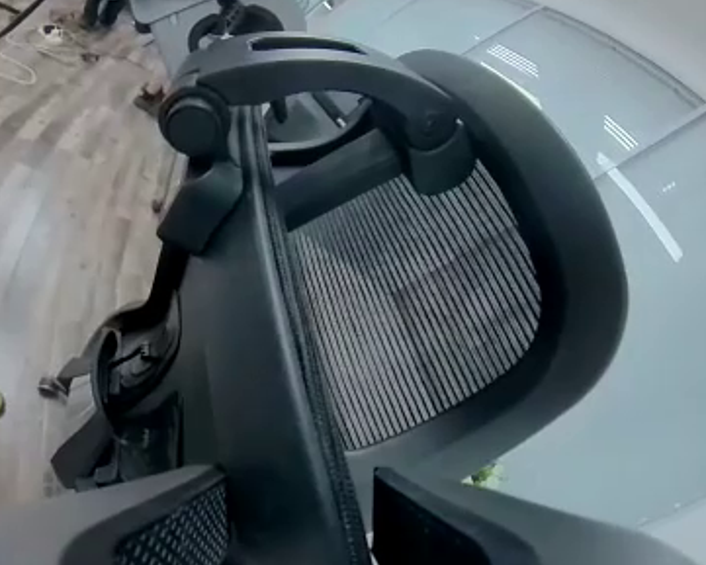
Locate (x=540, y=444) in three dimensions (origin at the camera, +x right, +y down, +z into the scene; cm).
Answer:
(59.3, 46.9, 77.0)

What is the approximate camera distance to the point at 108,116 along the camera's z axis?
132.1 centimetres

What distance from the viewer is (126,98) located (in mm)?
1532

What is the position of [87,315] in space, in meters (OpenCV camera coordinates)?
(-0.889, 0.085, 0.759)

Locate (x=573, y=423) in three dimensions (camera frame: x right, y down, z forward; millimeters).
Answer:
(678, 390, 744)

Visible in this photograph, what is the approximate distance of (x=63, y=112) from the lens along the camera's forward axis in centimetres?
104.1

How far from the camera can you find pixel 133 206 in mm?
1185

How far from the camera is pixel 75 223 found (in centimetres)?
87.7

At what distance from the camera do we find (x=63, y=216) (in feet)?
2.763

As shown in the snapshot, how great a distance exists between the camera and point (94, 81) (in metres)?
1.346

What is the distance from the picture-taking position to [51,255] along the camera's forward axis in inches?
29.07

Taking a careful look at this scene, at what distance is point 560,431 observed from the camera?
0.757m
